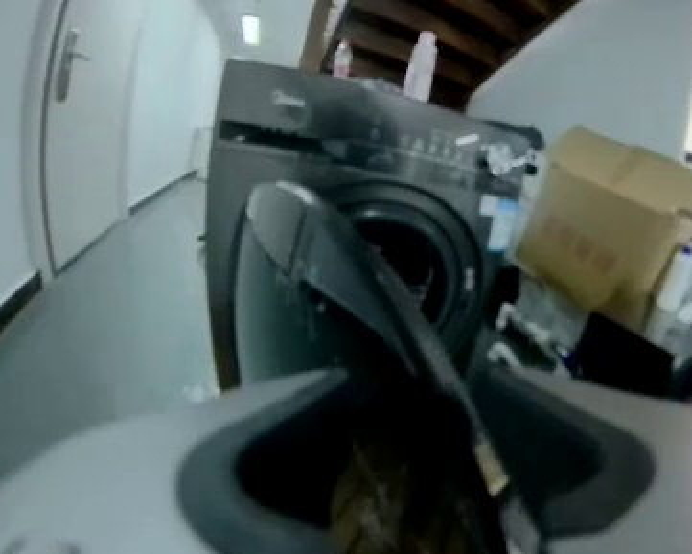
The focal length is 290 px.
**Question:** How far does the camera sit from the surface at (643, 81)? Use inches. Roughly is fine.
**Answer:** approx. 30 in

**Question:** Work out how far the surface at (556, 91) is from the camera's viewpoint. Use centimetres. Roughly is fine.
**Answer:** approx. 126 cm

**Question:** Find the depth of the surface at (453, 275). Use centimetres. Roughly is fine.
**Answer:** approx. 57 cm

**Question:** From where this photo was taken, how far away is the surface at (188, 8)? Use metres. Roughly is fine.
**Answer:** approx. 1.98 m

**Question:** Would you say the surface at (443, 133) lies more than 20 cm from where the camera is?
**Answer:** yes

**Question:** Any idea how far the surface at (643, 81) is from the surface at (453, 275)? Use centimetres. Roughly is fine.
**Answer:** approx. 162 cm

